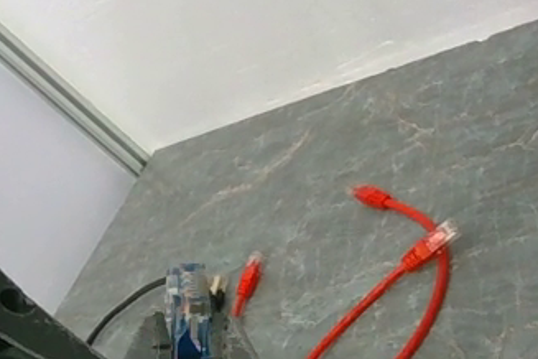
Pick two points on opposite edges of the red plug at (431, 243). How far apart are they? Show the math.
Physical size ≈ 4.2 cm
Edge pixels: (401, 269), (452, 226)
Apparent size = √((452 - 401)² + (269 - 226)²) = 67 px
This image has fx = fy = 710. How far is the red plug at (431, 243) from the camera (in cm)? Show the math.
Depth = focal length · physical size / apparent size = 710 · 4.2 / 67 = 44.5 cm
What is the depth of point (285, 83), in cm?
76.1
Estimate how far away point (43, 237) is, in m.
0.962
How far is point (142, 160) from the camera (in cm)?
103.4
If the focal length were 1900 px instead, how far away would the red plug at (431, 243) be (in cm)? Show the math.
Depth = focal length · physical size / apparent size = 1900 · 4.2 / 67 = 119.1 cm
